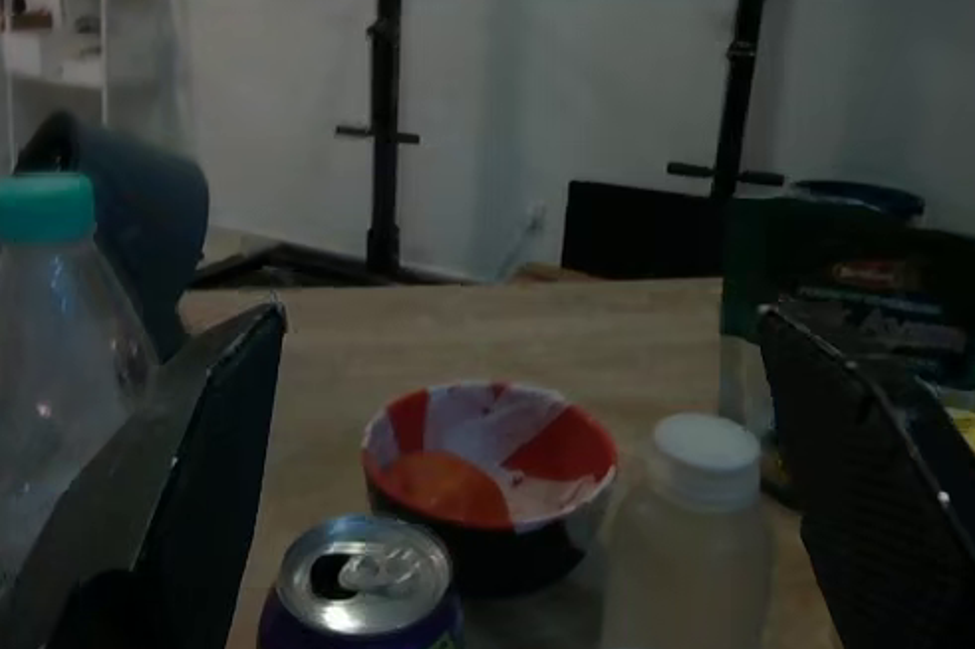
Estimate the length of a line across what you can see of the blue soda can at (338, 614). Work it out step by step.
Real size ~ 6.0 cm
Edges: (263, 614), (461, 614)
Apparent size = 461 - 263 = 198 px
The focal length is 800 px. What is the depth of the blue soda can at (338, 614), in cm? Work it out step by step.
Depth = focal length * real size / apparent size = 800 * 6.0 / 198 = 24.2 cm
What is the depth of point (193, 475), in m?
0.074
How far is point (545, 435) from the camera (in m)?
0.435
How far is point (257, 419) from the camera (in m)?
0.092
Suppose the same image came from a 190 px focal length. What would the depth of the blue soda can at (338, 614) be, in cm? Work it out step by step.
Depth = focal length * real size / apparent size = 190 * 6.0 / 198 = 5.8 cm
